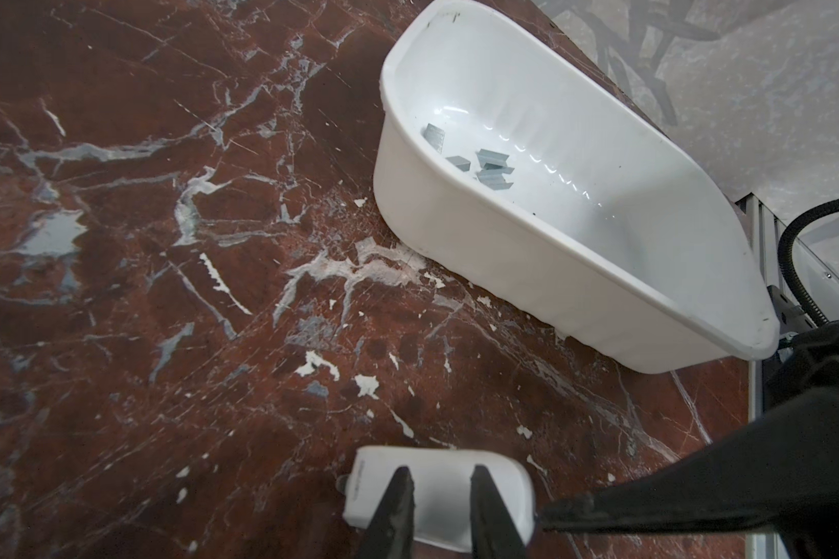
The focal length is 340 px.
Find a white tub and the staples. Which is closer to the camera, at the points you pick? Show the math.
White tub: pixel (537, 281), depth ~ 16.9 cm
Staples: pixel (483, 167), depth ~ 24.5 cm
Comparison: 16.9 < 24.5
Closer: white tub
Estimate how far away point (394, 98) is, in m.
0.136
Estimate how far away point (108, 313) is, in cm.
12.1
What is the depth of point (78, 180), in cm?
13.6
